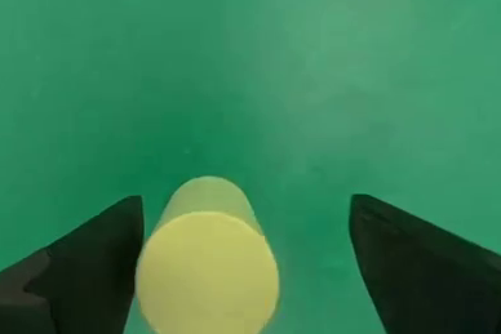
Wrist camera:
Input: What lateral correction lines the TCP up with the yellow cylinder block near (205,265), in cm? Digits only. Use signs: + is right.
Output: -1.0
